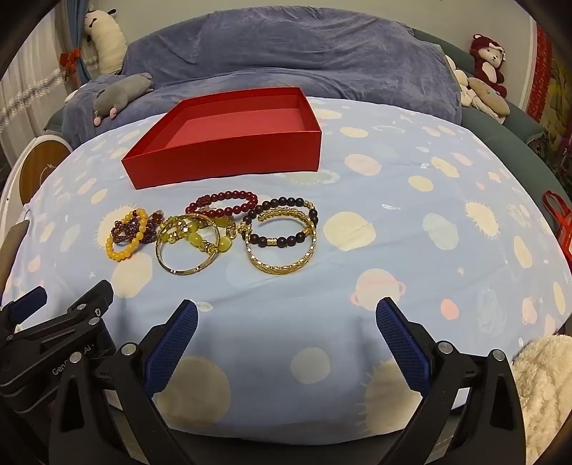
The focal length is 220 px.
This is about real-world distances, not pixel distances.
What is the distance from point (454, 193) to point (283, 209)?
0.750 ft

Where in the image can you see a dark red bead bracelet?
(221,196)

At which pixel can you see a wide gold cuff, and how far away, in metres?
[282,269], 0.163 metres

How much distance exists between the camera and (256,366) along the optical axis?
0.122 metres

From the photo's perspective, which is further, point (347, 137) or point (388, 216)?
point (347, 137)

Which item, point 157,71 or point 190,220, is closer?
point 190,220

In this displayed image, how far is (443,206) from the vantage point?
0.690ft

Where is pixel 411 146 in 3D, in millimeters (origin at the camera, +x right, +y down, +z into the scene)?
(206, -156, 301)

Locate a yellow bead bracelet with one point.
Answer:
(125, 252)

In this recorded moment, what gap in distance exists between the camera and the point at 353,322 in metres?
0.138

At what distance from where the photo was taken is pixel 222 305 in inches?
5.83

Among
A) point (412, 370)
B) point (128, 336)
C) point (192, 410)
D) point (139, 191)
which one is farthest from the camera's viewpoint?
point (139, 191)

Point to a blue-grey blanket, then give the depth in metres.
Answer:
[286, 53], 0.914 metres

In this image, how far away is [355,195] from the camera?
21.9 centimetres

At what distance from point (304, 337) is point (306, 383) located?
0.031 metres

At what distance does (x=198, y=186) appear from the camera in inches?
9.18

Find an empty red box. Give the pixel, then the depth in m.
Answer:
(228, 161), 0.226 m

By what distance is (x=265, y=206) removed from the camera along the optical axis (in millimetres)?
205

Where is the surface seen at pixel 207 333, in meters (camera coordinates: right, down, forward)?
(-0.054, 0.063, 0.135)

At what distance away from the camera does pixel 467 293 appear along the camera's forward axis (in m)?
0.142

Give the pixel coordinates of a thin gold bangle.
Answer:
(186, 269)

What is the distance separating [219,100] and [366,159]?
1.014ft

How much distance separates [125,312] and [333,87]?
3.328 ft
